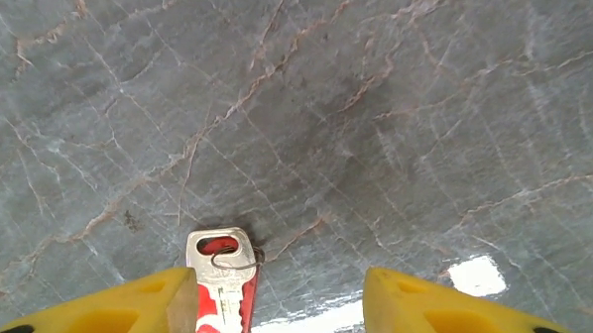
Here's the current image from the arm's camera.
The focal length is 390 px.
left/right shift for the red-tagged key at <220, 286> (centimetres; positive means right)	-2.1
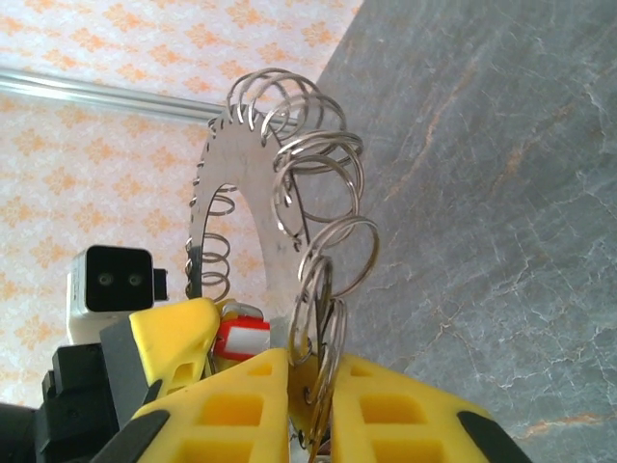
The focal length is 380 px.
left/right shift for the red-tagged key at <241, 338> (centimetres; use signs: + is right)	-3.2
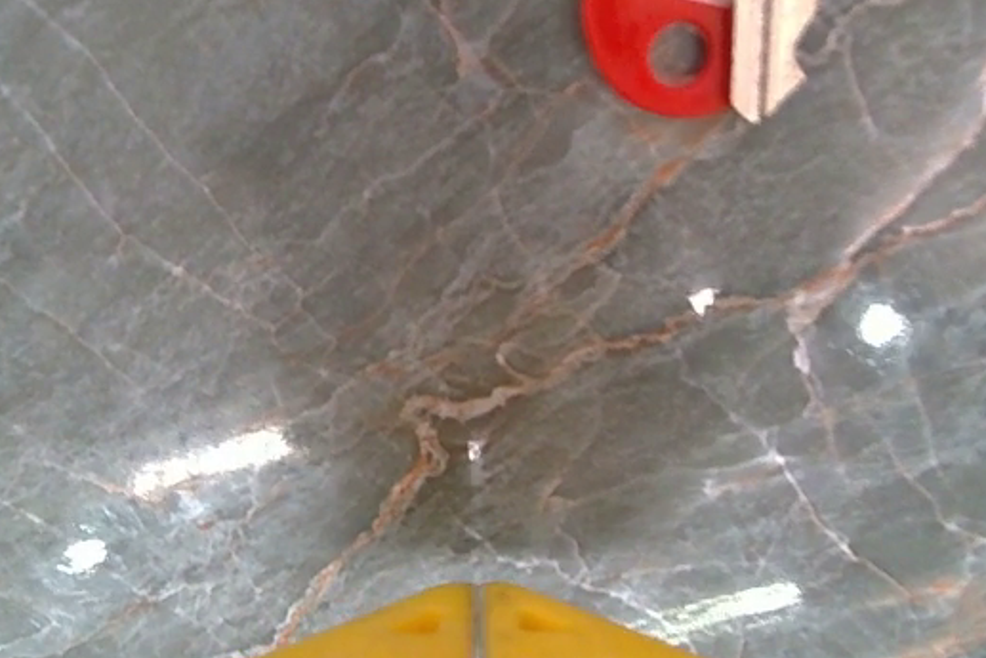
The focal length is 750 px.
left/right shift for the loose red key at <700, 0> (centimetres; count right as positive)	2.2
